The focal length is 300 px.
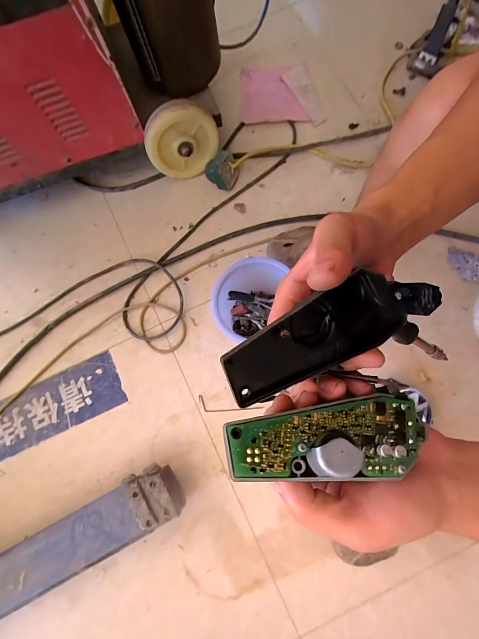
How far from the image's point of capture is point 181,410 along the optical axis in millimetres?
741

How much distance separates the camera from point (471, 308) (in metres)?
0.751

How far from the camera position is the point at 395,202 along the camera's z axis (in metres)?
0.227

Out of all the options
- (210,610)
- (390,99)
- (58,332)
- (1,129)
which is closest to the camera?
(210,610)

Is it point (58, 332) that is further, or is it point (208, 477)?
point (58, 332)

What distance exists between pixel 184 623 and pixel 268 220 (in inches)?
39.93

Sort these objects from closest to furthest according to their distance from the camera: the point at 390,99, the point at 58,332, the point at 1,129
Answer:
the point at 1,129, the point at 58,332, the point at 390,99

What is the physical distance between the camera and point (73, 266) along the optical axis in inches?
35.41

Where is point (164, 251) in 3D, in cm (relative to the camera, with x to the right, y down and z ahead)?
(-20.8, -18.2, 87.5)

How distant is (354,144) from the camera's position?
905 mm

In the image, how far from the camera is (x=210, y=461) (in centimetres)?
70.7

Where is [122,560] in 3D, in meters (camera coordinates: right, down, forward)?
(-0.272, 0.565, 0.653)

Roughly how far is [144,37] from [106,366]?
75.5 centimetres

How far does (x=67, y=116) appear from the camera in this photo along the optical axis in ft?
2.390

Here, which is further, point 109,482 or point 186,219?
point 186,219

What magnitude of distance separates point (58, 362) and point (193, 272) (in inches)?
17.00

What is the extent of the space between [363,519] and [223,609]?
2.370 ft

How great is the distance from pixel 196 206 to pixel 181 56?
338mm

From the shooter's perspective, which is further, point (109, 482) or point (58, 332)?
point (58, 332)

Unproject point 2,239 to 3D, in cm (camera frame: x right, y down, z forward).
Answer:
(-70.7, -22.7, 96.4)

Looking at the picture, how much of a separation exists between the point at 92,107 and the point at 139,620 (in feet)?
3.766

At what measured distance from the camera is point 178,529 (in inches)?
26.39

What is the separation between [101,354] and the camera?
0.805 m
